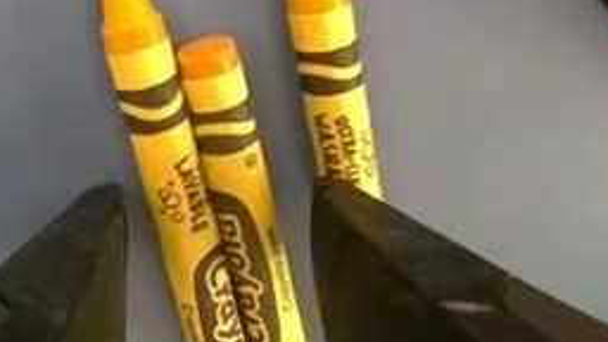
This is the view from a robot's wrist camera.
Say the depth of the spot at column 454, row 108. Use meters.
Roughly 0.124 m.
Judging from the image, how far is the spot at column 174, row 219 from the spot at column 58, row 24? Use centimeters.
Roughly 3.0 cm.
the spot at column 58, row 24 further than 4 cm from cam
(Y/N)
Y.
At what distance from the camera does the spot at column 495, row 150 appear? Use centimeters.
Roughly 13.1 cm.
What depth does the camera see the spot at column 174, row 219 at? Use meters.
Roughly 0.104 m.
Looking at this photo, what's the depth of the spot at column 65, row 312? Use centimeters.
Roughly 6.8 cm.
